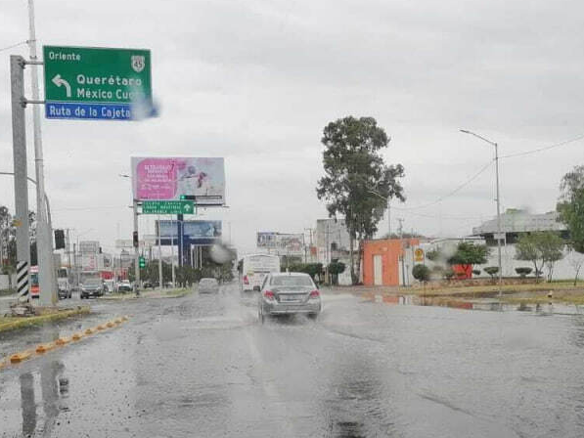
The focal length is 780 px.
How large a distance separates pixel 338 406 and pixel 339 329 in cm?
1014

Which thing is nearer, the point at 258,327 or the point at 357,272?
the point at 258,327

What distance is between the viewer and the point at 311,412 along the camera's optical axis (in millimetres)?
8236

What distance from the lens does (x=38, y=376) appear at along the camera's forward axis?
11.7 m

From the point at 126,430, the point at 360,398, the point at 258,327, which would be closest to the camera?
the point at 126,430

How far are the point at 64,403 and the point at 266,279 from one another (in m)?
15.5

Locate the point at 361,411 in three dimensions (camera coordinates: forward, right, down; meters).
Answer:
(8.23, 0.74, 2.04)

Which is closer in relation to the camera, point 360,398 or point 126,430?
point 126,430

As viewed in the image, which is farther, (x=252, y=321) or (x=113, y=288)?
(x=113, y=288)

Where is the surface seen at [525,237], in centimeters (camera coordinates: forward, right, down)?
(5346, 1654, 128)

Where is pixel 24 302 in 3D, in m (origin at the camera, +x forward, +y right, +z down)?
(25.43, -8.07, 2.58)

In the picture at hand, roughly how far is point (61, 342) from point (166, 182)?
43.6 m

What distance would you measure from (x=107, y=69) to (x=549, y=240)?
36.0 metres

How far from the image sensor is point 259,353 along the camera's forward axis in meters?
14.0

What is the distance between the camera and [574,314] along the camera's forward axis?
24.4 meters

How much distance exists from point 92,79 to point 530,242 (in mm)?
36404

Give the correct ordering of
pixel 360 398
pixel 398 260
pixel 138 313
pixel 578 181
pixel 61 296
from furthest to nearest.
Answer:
pixel 398 260
pixel 61 296
pixel 578 181
pixel 138 313
pixel 360 398

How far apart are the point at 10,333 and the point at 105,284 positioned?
55959 mm

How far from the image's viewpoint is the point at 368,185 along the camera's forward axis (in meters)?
67.5

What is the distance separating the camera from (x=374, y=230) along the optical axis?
70.5 metres

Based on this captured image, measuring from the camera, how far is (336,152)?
69.5 m

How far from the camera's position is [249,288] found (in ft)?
165

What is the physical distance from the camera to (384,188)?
6876 centimetres
